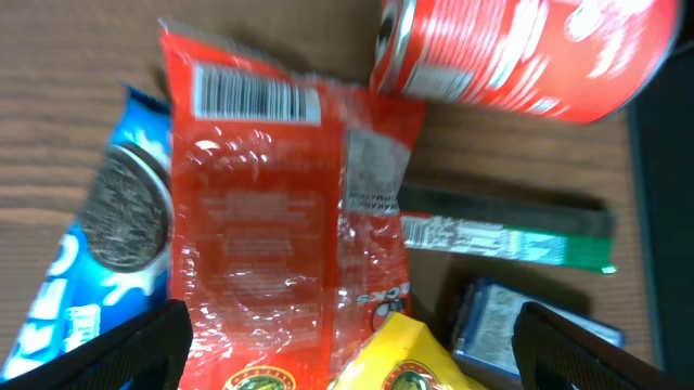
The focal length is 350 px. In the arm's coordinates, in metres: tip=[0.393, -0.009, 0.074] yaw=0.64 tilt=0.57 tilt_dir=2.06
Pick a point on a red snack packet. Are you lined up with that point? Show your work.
Red snack packet: at (295, 142)
Going straight down, the gripper lands at: (336, 294)
Error right in the image ≈ -0.017 m
Error up in the image ≈ 0.056 m
Image right, in the arm's axes = (cos(yaw), sin(yaw)) = (cos(0.64), sin(0.64)) = (0.802, 0.597)
Image up, in the arm's axes = (-sin(yaw), cos(yaw)) = (-0.597, 0.802)
Move = error right * image right + error up * image up = -0.017 * (0.802, 0.597) + 0.056 * (-0.597, 0.802) = (-0.047, 0.035) m
Goal = tip + move = (0.393, -0.009) + (-0.047, 0.035) = (0.346, 0.026) m
Length of the move = sqrt((-0.047)^2 + 0.035^2) = 0.059 m
Lined up (within 0.02 m)? 0.059 >= 0.02, so no
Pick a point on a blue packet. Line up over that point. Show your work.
Blue packet: at (106, 275)
Going straight down, the gripper lands at: (336, 294)
Error right in the image ≈ -0.087 m
Error up in the image ≈ 0.007 m
Image right, in the arm's axes = (cos(yaw), sin(yaw)) = (cos(0.64), sin(0.64)) = (0.802, 0.597)
Image up, in the arm's axes = (-sin(yaw), cos(yaw)) = (-0.597, 0.802)
Move = error right * image right + error up * image up = -0.087 * (0.802, 0.597) + 0.007 * (-0.597, 0.802) = (-0.074, -0.046) m
Goal = tip + move = (0.393, -0.009) + (-0.074, -0.046) = (0.319, -0.055) m
Length of the move = sqrt((-0.074)^2 + (-0.046)^2) = 0.087 m
Lined up already (within 0.02 m)? 0.087 >= 0.02, so no
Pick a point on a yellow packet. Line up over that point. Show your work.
Yellow packet: at (403, 362)
Going straight down, the gripper lands at: (336, 294)
Error right in the image ≈ 0.031 m
Error up in the image ≈ -0.033 m
Image right, in the arm's axes = (cos(yaw), sin(yaw)) = (cos(0.64), sin(0.64)) = (0.802, 0.597)
Image up, in the arm's axes = (-sin(yaw), cos(yaw)) = (-0.597, 0.802)
Move = error right * image right + error up * image up = 0.031 * (0.802, 0.597) + (-0.033) * (-0.597, 0.802) = (0.045, -0.008) m
Goal = tip + move = (0.393, -0.009) + (0.045, -0.008) = (0.438, -0.017) m
Length of the move = sqrt(0.045^2 + (-0.008)^2) = 0.046 m
Lined up already (within 0.02 m)? 0.046 >= 0.02, so no
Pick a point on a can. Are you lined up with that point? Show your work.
Can: at (550, 59)
Going straight down, the gripper lands at: (336, 294)
Error right in the image ≈ 0.076 m
Error up in the image ≈ 0.088 m
Image right, in the arm's axes = (cos(yaw), sin(yaw)) = (cos(0.64), sin(0.64)) = (0.802, 0.597)
Image up, in the arm's axes = (-sin(yaw), cos(yaw)) = (-0.597, 0.802)
Move = error right * image right + error up * image up = 0.076 * (0.802, 0.597) + 0.088 * (-0.597, 0.802) = (0.008, 0.116) m
Goal = tip + move = (0.393, -0.009) + (0.008, 0.116) = (0.401, 0.107) m
Length of the move = sqrt(0.008^2 + 0.116^2) = 0.116 m
Lined up (within 0.02 m)? 0.116 >= 0.02, so no
